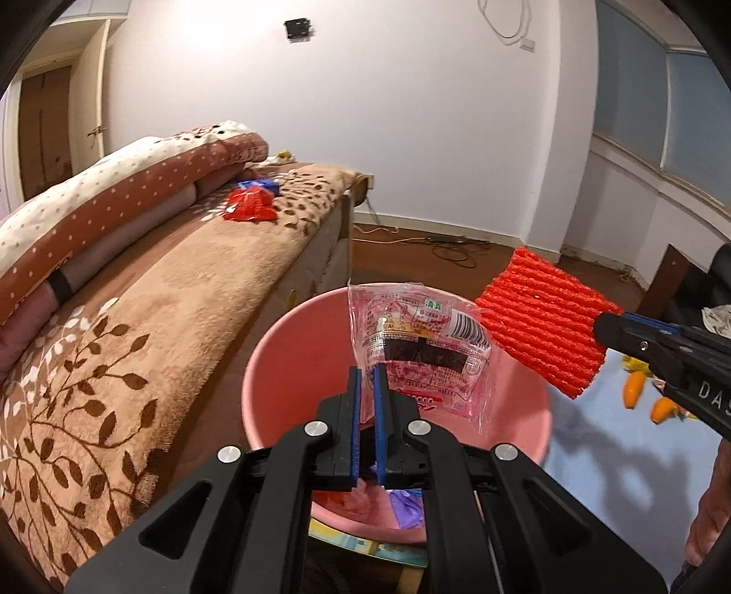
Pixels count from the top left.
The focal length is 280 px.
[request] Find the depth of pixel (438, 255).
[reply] roughly 1464 millimetres
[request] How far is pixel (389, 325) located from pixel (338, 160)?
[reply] roughly 1636 millimetres
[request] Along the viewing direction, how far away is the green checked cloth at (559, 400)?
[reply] green checked cloth not visible
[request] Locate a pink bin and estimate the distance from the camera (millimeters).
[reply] (292, 361), 232 millimetres
